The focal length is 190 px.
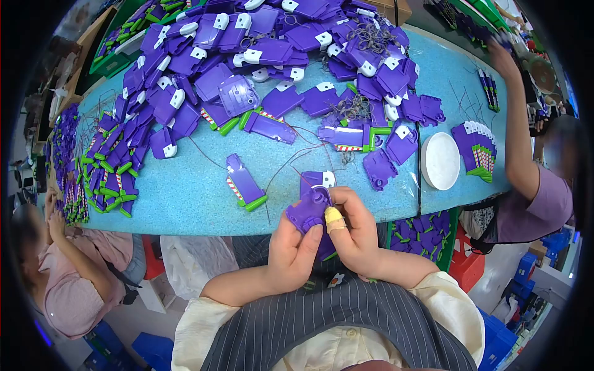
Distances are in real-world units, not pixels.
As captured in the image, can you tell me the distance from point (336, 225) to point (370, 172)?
0.442 ft

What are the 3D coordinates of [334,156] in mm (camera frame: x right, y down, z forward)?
(56, -51, 295)

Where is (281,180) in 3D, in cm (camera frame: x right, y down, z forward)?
(-2.8, -1.3, 29.5)

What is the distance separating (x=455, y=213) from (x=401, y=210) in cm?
51.8

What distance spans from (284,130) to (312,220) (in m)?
0.144

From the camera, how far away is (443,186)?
0.923ft

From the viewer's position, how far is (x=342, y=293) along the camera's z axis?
212mm

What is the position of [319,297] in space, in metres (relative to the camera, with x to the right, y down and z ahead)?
(0.025, 0.134, 0.206)

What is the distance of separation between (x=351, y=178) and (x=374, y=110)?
0.121m

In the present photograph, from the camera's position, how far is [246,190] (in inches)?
11.19

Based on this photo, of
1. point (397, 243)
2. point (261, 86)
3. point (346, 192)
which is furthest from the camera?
point (397, 243)

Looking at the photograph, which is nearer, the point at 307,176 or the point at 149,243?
the point at 307,176

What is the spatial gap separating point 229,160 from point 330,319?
0.264 meters

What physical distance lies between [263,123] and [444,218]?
760 millimetres

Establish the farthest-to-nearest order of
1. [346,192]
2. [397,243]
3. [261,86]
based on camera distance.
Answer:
[397,243] > [261,86] > [346,192]

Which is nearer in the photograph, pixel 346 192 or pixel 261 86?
pixel 346 192

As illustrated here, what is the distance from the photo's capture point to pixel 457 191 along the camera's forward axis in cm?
31.2

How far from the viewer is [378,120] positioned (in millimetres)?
276

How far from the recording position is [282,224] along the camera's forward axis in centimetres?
21.0

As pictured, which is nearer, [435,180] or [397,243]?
[435,180]

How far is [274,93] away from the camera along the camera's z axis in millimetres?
271

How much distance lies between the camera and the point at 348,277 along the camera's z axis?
248 millimetres

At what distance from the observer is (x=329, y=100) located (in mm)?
252
